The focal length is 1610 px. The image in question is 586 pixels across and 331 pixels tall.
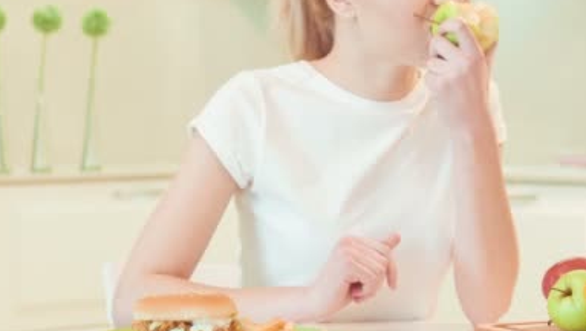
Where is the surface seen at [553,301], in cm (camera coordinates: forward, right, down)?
(180, 29, 15)

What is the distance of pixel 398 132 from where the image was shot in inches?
90.6

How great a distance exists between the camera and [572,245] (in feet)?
12.7

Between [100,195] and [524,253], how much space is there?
3.57 ft

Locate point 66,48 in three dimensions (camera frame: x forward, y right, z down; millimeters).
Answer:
(4726, -665, -344)

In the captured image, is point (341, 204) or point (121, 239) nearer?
point (341, 204)

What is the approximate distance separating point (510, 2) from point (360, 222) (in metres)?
2.62

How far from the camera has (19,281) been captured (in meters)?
3.92

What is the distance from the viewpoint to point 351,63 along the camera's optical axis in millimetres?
2329

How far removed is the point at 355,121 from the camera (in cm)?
232

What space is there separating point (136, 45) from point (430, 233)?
2.77 metres

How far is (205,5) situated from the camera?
5069 mm

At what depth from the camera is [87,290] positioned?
13.3 feet

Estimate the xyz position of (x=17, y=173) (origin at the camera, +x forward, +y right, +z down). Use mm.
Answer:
(4075, -698, 21)

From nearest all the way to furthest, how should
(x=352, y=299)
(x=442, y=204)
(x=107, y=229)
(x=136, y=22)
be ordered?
(x=352, y=299), (x=442, y=204), (x=107, y=229), (x=136, y=22)

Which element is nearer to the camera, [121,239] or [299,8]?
[299,8]

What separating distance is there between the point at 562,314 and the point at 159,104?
3.28 metres

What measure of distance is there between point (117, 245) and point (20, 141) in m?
0.69

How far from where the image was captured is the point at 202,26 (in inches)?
199

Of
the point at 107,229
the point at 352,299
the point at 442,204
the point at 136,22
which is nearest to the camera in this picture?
the point at 352,299

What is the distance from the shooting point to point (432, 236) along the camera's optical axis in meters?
2.24

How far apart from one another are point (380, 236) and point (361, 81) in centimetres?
24

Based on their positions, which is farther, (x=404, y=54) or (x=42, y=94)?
(x=42, y=94)
